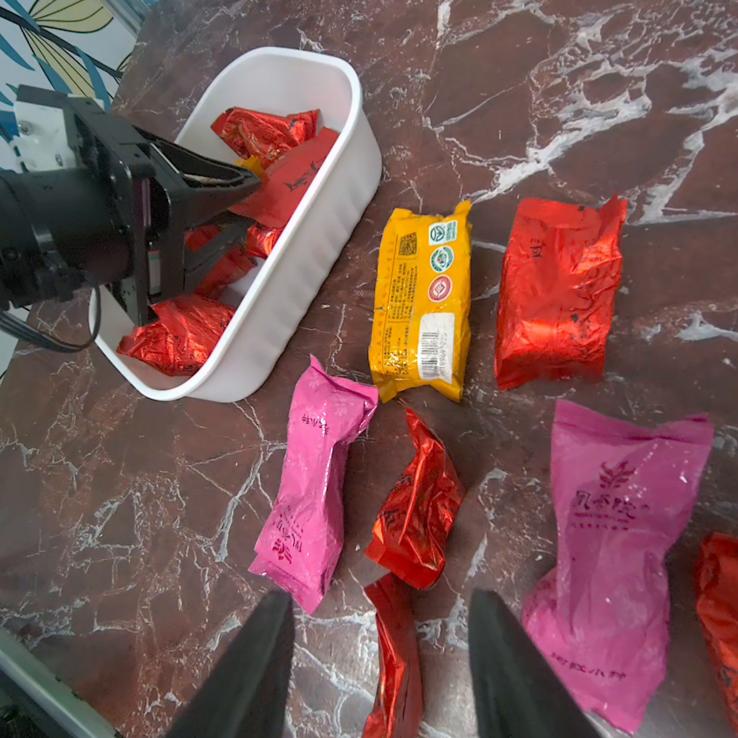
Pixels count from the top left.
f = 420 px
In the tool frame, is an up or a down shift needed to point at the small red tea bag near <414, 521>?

down

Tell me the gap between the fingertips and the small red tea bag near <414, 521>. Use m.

about 0.130 m

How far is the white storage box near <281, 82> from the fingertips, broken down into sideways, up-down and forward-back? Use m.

0.078 m left, 0.128 m up, 0.328 m forward

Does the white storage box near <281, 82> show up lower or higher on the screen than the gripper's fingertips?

higher

